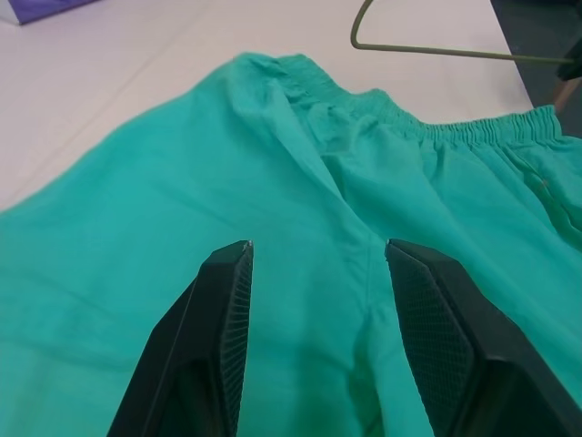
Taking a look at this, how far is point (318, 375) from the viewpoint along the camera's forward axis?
157 millimetres

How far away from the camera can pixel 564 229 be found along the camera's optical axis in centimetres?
21.6

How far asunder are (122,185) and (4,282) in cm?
7.7

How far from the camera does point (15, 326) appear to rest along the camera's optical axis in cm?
16.1

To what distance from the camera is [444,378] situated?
0.068 m

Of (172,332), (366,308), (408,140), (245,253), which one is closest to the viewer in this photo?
(172,332)

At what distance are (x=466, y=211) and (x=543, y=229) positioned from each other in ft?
0.148

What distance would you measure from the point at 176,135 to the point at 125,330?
134 mm

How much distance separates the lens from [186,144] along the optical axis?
0.242m

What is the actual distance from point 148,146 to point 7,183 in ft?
0.298

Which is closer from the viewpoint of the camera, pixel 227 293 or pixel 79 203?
pixel 227 293

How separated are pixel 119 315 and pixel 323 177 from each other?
13.3 centimetres

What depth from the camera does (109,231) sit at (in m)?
0.197

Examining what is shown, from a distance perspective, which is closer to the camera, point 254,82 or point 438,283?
point 438,283

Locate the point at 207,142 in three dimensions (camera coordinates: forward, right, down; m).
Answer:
(0.244, -0.057, -0.053)

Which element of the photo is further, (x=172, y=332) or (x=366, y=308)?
(x=366, y=308)

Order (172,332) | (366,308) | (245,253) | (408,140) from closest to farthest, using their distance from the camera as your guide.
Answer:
(172,332) → (245,253) → (366,308) → (408,140)

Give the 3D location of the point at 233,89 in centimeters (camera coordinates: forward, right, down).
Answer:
(25.8, -4.2, -9.4)

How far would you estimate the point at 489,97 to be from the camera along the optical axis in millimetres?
339

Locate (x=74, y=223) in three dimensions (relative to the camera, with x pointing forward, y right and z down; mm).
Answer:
(198, -121, 2)

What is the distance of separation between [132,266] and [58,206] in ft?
0.205

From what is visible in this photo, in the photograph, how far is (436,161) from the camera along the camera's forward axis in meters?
0.248

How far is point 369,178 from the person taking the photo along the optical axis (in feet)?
0.708
